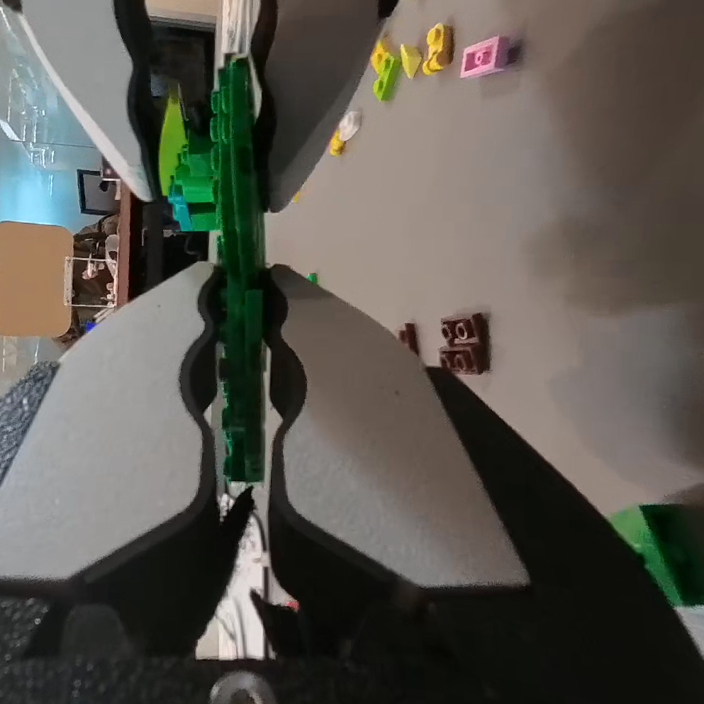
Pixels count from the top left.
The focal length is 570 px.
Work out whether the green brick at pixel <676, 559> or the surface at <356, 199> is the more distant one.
The surface at <356, 199>

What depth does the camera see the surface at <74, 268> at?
1.635 m

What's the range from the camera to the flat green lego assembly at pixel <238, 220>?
0.106 m

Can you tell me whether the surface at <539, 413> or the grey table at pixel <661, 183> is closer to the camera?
The grey table at pixel <661, 183>

